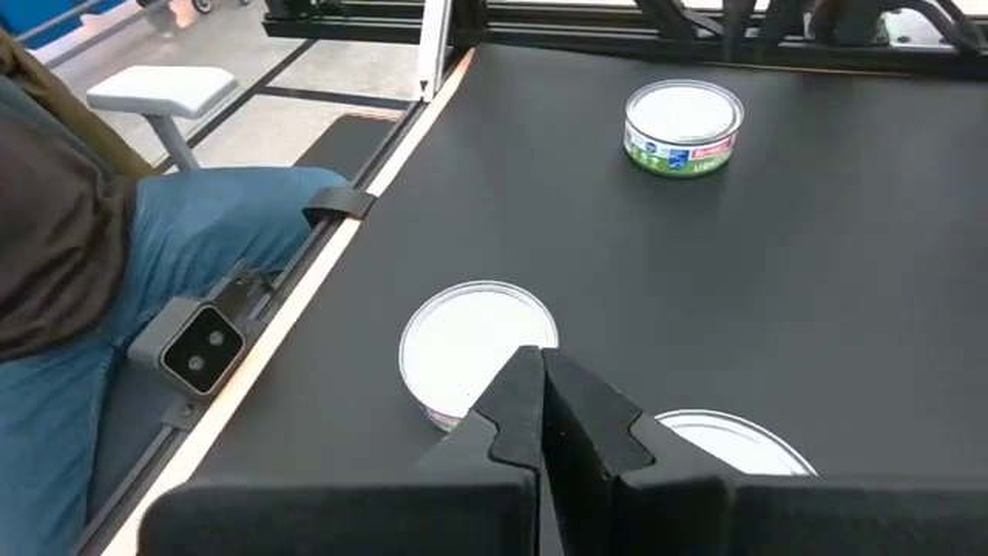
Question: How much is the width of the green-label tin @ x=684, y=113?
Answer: 7.9 centimetres

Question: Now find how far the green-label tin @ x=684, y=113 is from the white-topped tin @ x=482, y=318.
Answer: 23.2 centimetres

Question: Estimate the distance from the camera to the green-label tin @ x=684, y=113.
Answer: 37.7 centimetres

